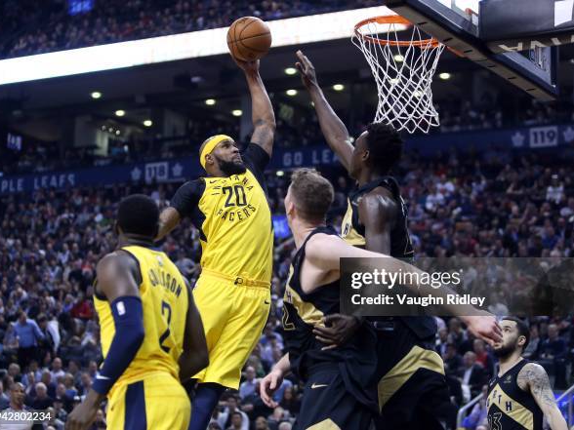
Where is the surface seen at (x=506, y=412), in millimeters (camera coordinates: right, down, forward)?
(1671, 1511, 7642)

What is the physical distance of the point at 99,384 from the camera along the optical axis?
4429 millimetres

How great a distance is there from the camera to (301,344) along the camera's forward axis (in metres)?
5.29

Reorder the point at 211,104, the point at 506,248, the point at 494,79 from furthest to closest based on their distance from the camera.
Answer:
the point at 211,104 > the point at 494,79 > the point at 506,248

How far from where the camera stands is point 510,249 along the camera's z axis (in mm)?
17551

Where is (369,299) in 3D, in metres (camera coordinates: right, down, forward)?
(0.43, 0.44, 5.17)

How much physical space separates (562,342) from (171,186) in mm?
16084

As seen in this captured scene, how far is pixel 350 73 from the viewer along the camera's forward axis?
27939 millimetres

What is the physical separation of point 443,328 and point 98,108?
20859 millimetres

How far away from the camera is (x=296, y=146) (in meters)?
26.1

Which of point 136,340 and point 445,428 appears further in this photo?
point 445,428

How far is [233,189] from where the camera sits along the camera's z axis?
6.71 meters

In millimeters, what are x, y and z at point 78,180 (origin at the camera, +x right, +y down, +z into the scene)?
(-6088, -998, 29260)

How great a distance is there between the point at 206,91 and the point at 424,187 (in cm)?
1054

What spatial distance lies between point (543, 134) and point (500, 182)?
247cm

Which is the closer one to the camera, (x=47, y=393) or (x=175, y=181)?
(x=47, y=393)

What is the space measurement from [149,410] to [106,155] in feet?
93.8

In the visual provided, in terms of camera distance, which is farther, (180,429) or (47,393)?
(47,393)

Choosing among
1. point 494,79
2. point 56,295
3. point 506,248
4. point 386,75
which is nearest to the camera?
point 386,75

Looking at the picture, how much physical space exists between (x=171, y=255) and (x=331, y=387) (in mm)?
16705

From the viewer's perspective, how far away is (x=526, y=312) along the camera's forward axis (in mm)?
14136

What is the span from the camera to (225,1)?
27889 mm

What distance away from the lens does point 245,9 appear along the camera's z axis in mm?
26718
